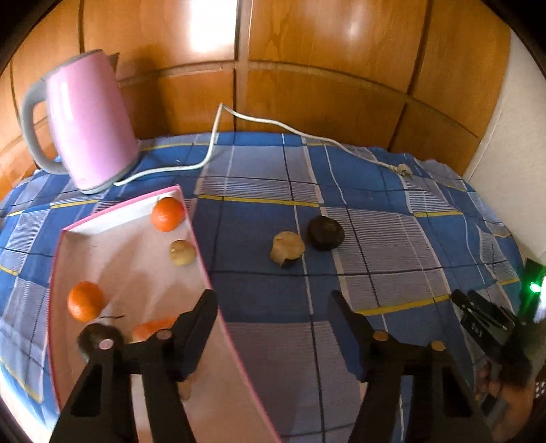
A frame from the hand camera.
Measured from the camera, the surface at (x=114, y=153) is 24.8 cm away.
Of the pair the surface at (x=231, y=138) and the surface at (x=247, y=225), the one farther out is the surface at (x=231, y=138).
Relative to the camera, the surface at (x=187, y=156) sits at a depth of 32.5 cm.
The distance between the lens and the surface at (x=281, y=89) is 34.5 cm.
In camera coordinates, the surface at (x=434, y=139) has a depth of 40.4 cm.
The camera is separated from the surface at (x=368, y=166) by 32.9 cm.
